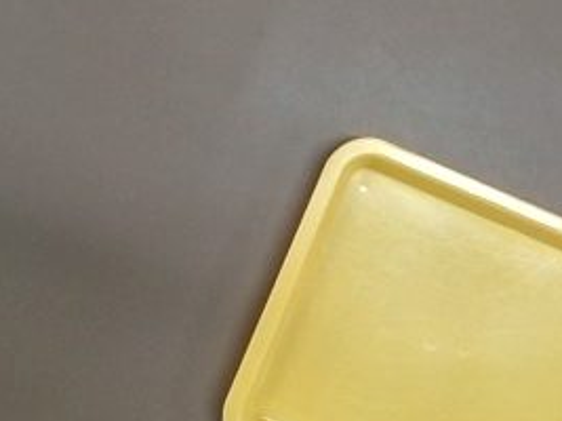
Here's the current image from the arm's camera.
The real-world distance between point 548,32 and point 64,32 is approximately 38.2 cm.
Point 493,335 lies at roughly 66.0 cm from the camera.
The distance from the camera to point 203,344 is 65.5 cm.
